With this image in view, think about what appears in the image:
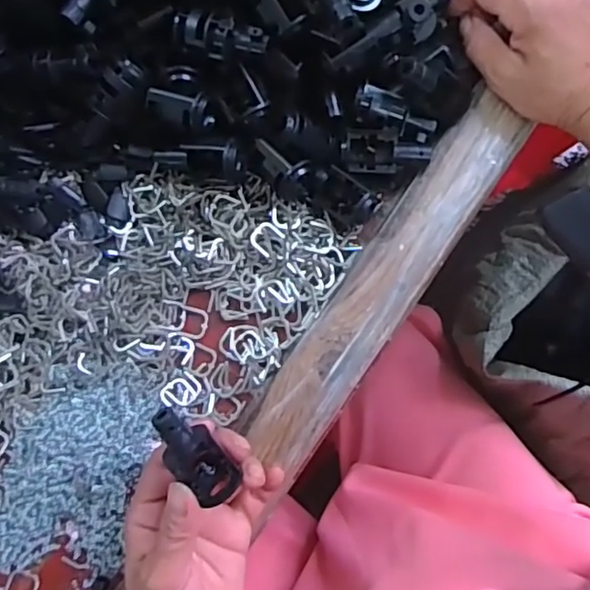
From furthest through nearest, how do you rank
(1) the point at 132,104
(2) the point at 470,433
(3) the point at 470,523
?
1. (2) the point at 470,433
2. (3) the point at 470,523
3. (1) the point at 132,104

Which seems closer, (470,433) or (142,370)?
(142,370)

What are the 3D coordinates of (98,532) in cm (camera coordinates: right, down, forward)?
(-11.7, 14.2, 36.4)

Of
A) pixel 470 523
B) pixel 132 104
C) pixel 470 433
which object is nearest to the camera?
pixel 132 104

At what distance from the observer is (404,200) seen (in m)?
0.371

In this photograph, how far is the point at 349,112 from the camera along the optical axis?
36.6 cm

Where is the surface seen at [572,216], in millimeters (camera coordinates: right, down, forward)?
(164, -46, 352)

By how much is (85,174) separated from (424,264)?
0.215 metres

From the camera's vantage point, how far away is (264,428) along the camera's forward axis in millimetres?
360

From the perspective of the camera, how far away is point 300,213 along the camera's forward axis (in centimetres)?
37.8

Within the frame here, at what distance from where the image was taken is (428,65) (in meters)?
0.346

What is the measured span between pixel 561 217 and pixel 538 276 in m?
0.125

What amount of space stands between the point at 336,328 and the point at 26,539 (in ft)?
0.733

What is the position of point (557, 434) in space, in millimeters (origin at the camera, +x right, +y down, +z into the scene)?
(218, 116, 493)

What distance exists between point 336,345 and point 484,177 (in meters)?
0.138

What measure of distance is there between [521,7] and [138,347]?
29.2 cm

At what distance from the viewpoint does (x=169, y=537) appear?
29.1cm

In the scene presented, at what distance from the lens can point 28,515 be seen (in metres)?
0.360

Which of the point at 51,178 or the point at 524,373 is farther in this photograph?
the point at 524,373

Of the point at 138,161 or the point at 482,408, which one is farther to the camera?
the point at 482,408

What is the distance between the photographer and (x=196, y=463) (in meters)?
0.310

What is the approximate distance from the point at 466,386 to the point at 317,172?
25.0cm

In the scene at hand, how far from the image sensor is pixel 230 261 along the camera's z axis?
1.234ft
